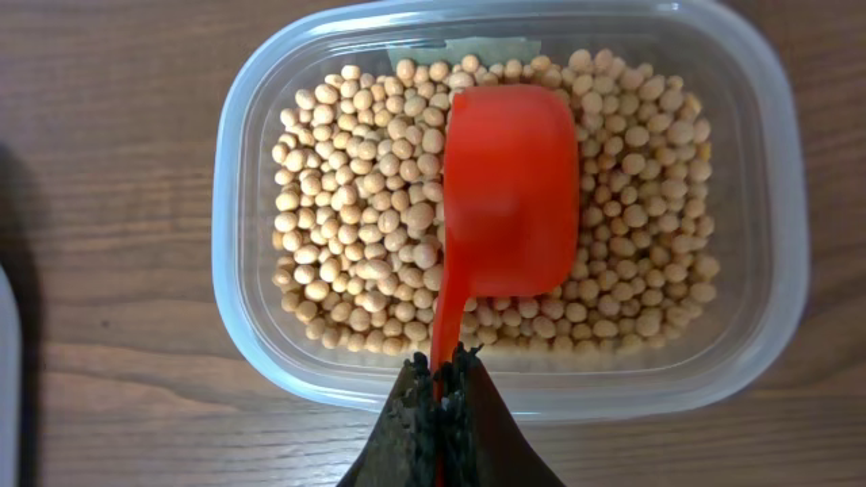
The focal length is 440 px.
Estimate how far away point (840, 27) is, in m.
0.18
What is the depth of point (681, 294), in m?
0.13
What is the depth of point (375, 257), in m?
0.14
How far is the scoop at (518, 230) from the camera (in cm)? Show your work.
Physical span ~ 3.4 cm
Edges: (445, 225), (576, 234)
Span in the image = sqrt((576 - 445)**2 + (234 - 225)**2) = 131 px
Depth = focal length * physical span / span in the image = 440 * 3.4 / 131 = 11.4 cm
